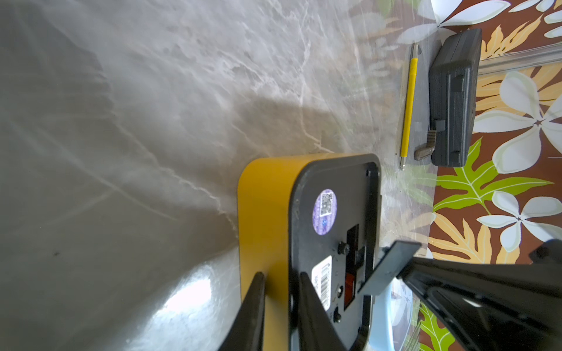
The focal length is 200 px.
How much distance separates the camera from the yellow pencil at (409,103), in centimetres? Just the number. 30.3
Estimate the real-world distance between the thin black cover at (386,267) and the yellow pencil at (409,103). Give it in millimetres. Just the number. 272
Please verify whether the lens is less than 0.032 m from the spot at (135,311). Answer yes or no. No.
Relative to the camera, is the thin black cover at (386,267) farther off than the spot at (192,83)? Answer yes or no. Yes.
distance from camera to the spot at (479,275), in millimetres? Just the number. 110
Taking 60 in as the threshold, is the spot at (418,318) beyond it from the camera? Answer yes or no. No.
